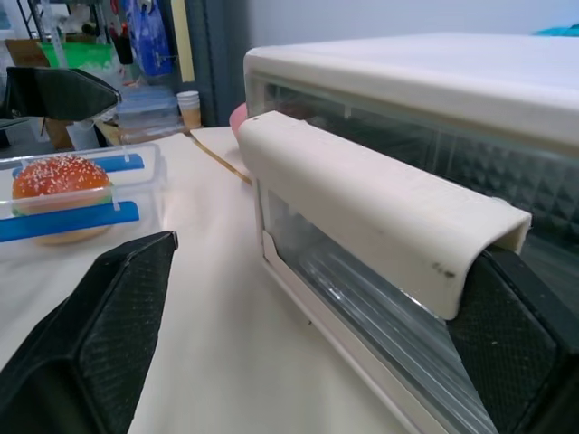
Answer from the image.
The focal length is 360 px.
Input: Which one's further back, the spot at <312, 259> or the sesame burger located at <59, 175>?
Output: the sesame burger located at <59, 175>
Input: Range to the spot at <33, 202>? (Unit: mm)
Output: 319 mm
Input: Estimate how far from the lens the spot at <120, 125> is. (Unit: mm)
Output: 992 mm
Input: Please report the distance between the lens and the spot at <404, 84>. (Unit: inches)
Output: 5.2 in
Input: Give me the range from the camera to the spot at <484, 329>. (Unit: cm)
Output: 7.2 cm
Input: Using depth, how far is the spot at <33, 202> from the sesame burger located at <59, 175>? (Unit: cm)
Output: 4.0 cm
